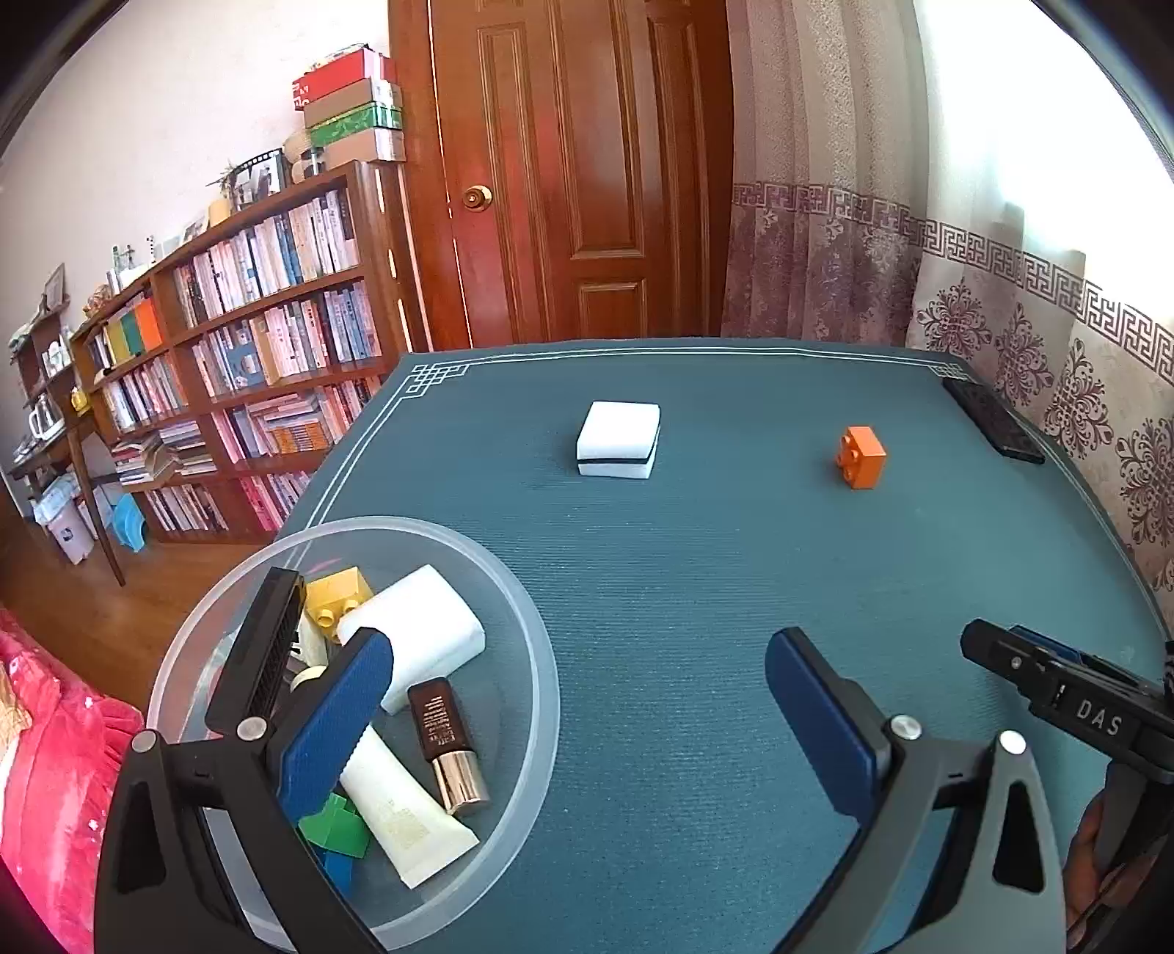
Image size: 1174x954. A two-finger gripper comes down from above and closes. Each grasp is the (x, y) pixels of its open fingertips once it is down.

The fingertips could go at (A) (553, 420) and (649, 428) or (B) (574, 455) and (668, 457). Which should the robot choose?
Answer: B

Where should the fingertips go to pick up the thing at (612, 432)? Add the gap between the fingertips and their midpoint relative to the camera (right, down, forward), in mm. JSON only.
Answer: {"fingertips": [[573, 450], [672, 456]], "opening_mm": 70, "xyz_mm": [30, -33, 310]}

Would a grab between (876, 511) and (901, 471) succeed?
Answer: No

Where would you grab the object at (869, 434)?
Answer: [[828, 474], [886, 473]]

